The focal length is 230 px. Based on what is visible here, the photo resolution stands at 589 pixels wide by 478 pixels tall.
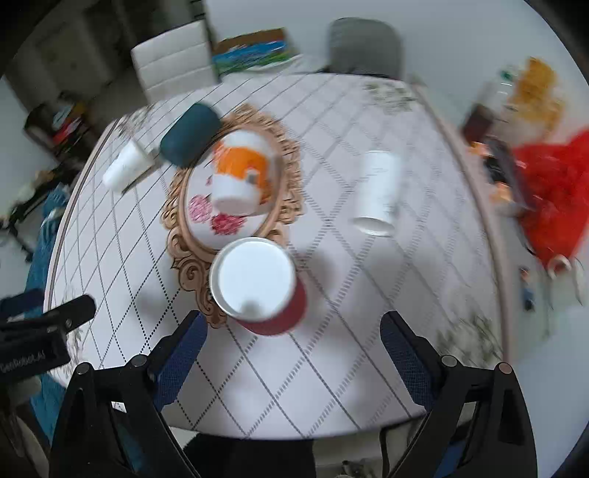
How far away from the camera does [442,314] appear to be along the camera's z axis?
0.780 feet

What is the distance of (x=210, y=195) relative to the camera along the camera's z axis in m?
0.309

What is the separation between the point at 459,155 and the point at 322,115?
276 millimetres

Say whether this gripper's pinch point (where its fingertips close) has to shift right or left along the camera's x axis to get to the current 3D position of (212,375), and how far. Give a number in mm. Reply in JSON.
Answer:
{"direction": "left", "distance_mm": 97}

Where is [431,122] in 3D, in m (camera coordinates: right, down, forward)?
(0.301, -0.277, 0.363)

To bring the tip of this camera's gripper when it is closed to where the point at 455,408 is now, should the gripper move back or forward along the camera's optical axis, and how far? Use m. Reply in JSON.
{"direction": "back", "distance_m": 0.087}

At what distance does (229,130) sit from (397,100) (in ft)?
1.203

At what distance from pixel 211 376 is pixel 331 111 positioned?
1.520 feet

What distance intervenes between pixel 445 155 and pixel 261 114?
1.151 ft

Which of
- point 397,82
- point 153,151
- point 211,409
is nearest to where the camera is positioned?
point 211,409

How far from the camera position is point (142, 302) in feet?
0.848

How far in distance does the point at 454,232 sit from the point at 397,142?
0.183 metres

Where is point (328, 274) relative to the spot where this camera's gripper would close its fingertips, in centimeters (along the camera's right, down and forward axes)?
(4.2, -0.9, 13.5)

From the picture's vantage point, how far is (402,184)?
0.303 meters

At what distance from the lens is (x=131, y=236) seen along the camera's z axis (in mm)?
293

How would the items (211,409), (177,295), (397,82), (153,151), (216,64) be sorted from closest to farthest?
(211,409), (177,295), (153,151), (397,82), (216,64)

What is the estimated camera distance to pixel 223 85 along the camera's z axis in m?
0.418

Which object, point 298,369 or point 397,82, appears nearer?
point 298,369

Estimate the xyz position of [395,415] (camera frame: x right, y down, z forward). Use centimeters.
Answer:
(12.5, 20.1, 20.0)

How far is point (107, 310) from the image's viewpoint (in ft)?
0.834

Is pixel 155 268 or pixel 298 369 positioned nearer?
pixel 298 369

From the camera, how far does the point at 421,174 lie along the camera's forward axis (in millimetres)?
309

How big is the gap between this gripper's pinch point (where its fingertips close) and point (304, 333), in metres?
0.127

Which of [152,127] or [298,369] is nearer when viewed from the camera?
[298,369]

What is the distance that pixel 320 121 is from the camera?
353 millimetres

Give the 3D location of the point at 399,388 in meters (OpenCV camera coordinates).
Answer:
(0.128, 0.165, 0.212)

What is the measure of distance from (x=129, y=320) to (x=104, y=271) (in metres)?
0.103
